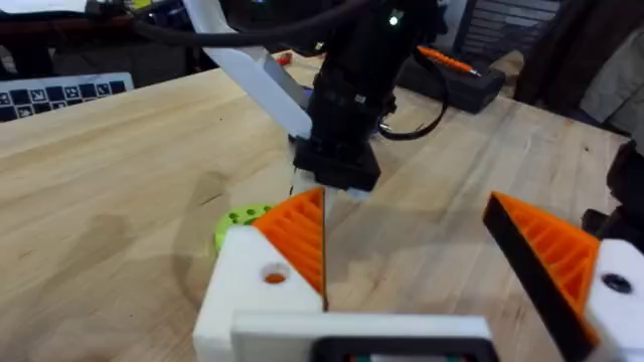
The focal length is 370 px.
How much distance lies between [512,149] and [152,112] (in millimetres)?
620

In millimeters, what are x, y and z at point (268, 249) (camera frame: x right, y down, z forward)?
(-16, 20, 113)

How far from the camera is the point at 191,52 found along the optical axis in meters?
2.698

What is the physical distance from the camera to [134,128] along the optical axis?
535 mm

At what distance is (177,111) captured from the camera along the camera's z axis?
0.596 m

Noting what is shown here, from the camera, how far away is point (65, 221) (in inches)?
14.76

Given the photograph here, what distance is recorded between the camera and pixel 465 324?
0.083 m

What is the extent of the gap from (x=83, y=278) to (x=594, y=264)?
0.367 meters

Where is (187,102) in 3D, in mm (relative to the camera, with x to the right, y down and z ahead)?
(-225, -142, 628)

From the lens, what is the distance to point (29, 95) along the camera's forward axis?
1270 millimetres

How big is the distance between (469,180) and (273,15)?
41.7 centimetres

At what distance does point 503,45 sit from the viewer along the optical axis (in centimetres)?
180.5

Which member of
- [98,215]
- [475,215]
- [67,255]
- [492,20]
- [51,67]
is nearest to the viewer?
[67,255]

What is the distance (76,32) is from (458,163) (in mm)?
1307

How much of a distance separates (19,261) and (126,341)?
0.138 m

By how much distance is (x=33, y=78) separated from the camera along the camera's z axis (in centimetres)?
126.2

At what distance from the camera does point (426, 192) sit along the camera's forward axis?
511 mm

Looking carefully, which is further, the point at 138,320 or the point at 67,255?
the point at 67,255

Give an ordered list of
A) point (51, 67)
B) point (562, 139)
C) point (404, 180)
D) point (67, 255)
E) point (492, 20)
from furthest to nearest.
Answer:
point (492, 20) → point (51, 67) → point (562, 139) → point (404, 180) → point (67, 255)

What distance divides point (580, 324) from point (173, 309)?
0.968 ft

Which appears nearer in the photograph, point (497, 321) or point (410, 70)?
point (497, 321)

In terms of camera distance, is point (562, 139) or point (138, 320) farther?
point (562, 139)

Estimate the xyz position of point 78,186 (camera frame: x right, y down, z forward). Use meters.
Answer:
(-0.275, 0.002, 0.419)
